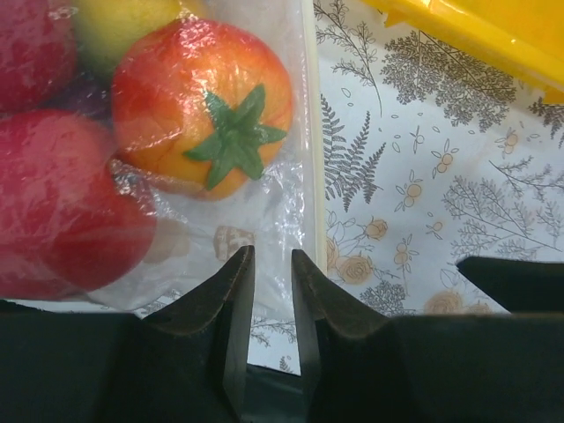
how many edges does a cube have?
twelve edges
Figure out whether the fern-and-flower patterned desk at column 441, row 176 or the glossy plastic fake food at column 202, row 101 is nearer the camera.
glossy plastic fake food
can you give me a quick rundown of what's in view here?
a clear plastic bag holding shiny red, orange-red and yellowish pretend fruit or veg lies on a white surface printed with ferns and flowers. part of a bright yellow object shows in the top right corner. dark gripper fingers reach in from the bottom.
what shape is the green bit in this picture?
it's shaped like a star with pointy arms.
